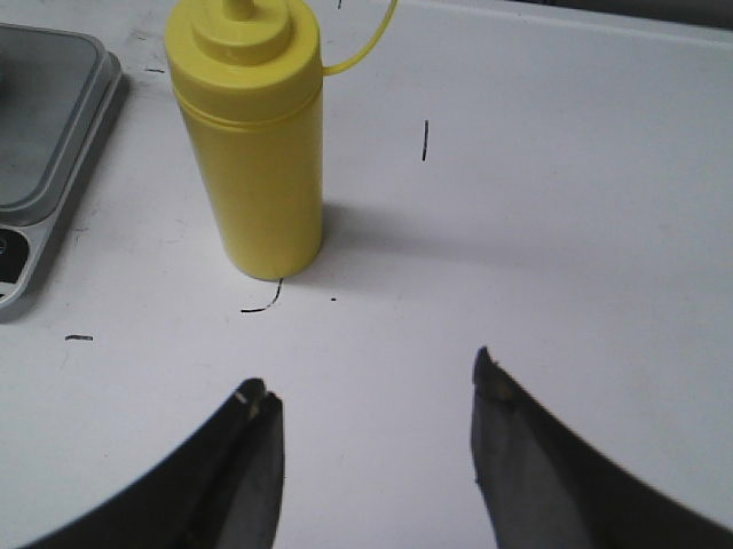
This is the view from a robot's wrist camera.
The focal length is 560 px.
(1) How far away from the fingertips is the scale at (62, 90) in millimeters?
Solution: 345 mm.
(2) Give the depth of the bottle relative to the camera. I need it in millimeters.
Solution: That's 213 mm.
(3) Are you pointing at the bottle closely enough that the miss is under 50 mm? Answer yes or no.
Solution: No
